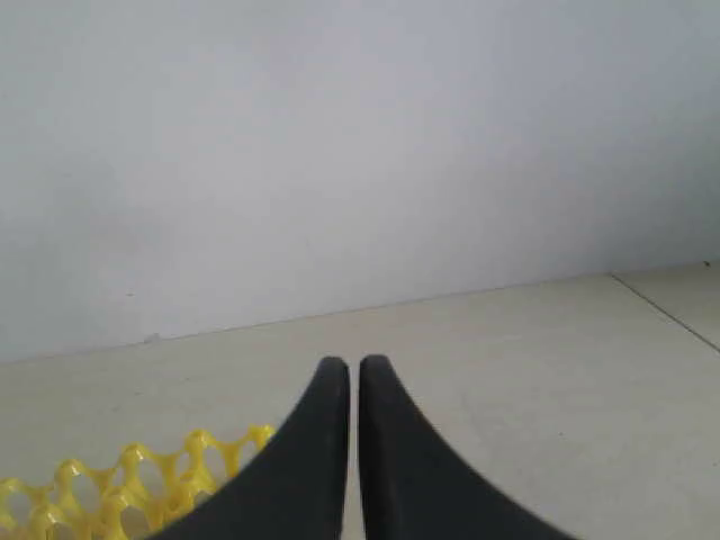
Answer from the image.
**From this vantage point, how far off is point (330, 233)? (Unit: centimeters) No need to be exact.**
The distance from the camera to point (330, 233) is 67 centimeters.

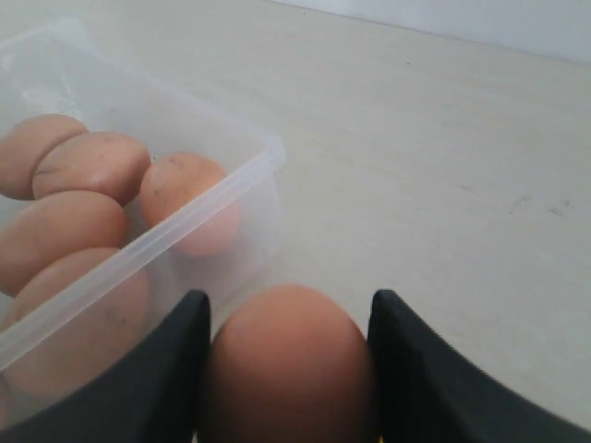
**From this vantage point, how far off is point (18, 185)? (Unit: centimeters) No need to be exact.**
The distance from the camera to point (18, 185) is 24 centimeters.

